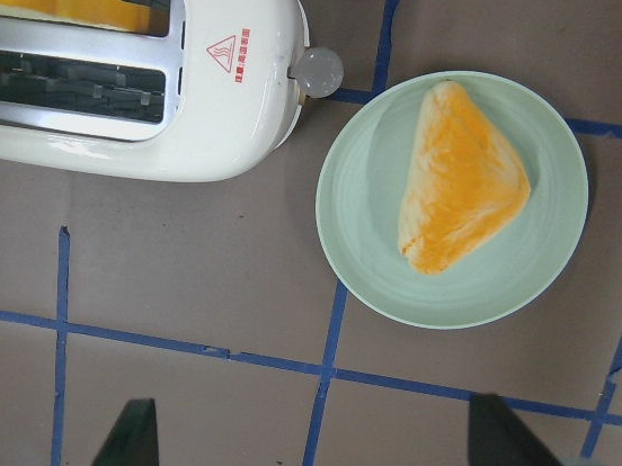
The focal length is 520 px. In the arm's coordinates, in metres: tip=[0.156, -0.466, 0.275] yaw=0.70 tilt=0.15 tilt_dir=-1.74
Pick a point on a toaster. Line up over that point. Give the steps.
Toaster: pixel (234, 119)
Going straight down, the gripper lands at: (322, 234)
Gap right in the picture ≈ -0.041 m
Gap up in the picture ≈ 0.088 m
Picture right, in the arm's axes = (cos(yaw), sin(yaw)) = (cos(0.70), sin(0.70)) = (0.765, 0.644)
Picture up, in the arm's axes = (-sin(yaw), cos(yaw)) = (-0.644, 0.765)
Move = gap right × picture right + gap up × picture up = -0.041 × (0.765, 0.644) + 0.088 × (-0.644, 0.765) = (-0.088, 0.041) m
Target = tip + move = (0.156, -0.466) + (-0.088, 0.041) = (0.068, -0.425) m
Distance to move = √((-0.088)² + 0.041²) = 0.097 m
Lined up to begin with (within 0.02 m)? 0.097 ≥ 0.02, so no
